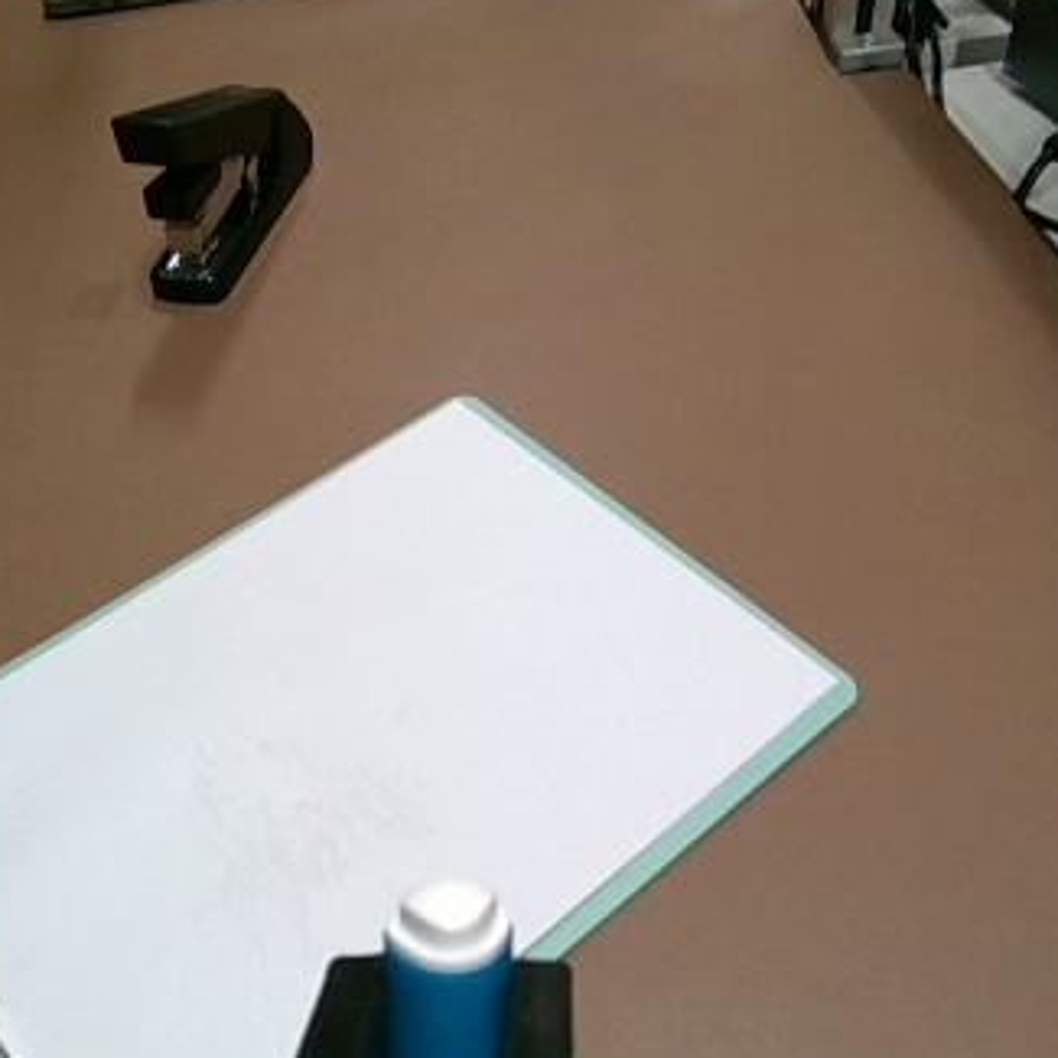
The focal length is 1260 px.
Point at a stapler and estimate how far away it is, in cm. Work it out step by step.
Position in the image: (229, 148)
Edges: (202, 93), (246, 269)
Span in pixels = √((246 − 202)² + (269 − 93)²) = 181 px
Actual span ≈ 8.4 cm
Distance from the camera = focal length × actual span ÷ span in pixels = 1260 × 8.4 ÷ 181 = 58.5 cm
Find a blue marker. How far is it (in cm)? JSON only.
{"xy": [447, 939], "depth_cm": 14.9}
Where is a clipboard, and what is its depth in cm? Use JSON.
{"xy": [92, 880], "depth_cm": 40.3}
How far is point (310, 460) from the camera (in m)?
0.531
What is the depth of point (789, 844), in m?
0.401
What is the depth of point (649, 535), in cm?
49.1
